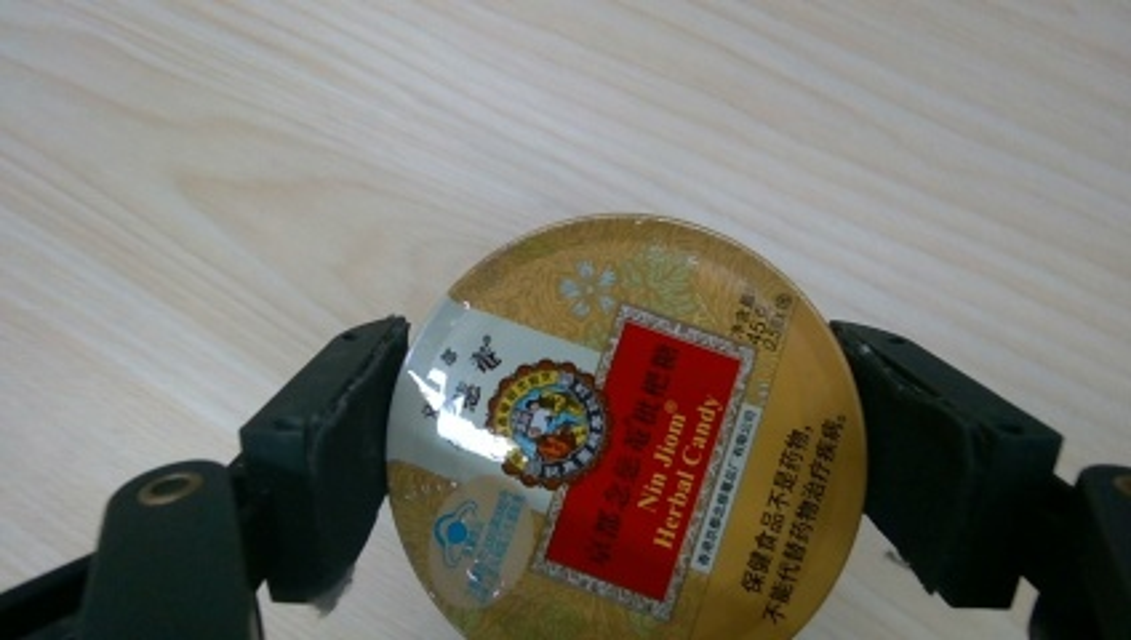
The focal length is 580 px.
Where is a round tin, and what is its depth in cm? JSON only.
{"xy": [630, 473], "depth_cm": 7.3}
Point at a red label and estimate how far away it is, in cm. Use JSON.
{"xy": [670, 380], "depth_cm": 7.4}
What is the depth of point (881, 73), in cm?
17.9
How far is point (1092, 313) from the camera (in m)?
0.161
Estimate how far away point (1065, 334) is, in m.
0.160
